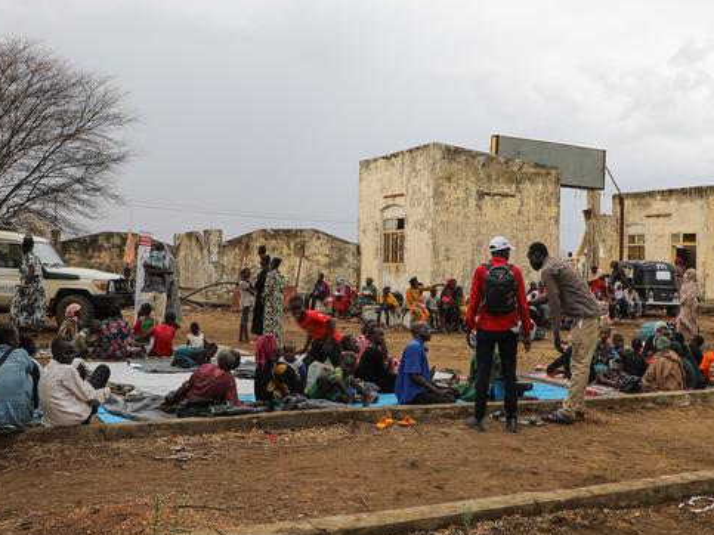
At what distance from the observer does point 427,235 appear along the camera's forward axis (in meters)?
19.7

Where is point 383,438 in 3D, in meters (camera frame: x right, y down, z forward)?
(0.21, 1.36, 6.30)

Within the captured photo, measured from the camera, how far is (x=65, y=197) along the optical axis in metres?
24.7

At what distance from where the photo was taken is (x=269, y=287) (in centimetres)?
1214

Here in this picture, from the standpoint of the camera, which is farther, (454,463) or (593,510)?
(454,463)

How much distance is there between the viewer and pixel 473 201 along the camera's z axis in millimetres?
20136

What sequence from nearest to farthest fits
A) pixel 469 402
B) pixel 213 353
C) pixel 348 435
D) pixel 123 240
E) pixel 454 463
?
pixel 454 463
pixel 348 435
pixel 469 402
pixel 213 353
pixel 123 240

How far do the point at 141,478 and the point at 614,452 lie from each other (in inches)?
136

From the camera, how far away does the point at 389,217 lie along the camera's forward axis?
70.6ft

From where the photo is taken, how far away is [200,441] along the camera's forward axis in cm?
606

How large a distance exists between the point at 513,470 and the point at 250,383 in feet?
15.2

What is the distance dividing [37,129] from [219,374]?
18.9 m

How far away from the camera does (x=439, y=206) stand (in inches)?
771

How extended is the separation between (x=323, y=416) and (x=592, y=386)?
4118 mm

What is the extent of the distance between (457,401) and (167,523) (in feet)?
14.4

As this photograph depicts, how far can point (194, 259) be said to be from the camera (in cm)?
2392

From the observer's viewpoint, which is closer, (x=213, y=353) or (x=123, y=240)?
(x=213, y=353)

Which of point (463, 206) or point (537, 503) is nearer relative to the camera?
point (537, 503)

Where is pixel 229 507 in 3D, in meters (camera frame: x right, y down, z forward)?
(-0.69, 1.31, 4.34)

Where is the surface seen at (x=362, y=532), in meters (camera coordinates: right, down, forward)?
(0.03, 1.33, 3.97)

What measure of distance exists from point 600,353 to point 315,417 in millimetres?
4948

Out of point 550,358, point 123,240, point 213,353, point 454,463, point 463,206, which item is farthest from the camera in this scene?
point 123,240

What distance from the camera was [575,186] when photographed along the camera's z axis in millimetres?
26028
